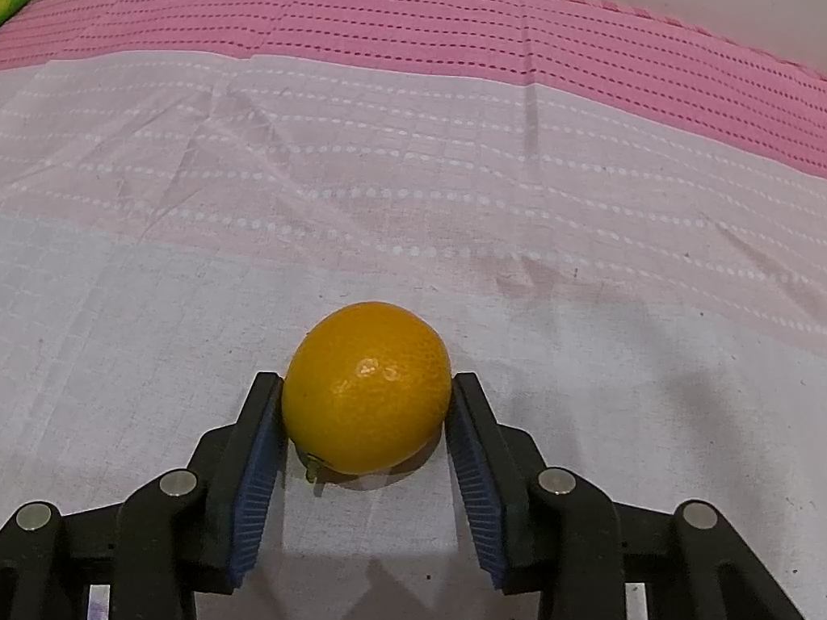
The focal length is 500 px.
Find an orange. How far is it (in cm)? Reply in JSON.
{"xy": [369, 379], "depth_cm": 9.7}
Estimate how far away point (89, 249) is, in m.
0.160
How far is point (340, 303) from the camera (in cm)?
14.5
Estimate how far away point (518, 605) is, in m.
0.091
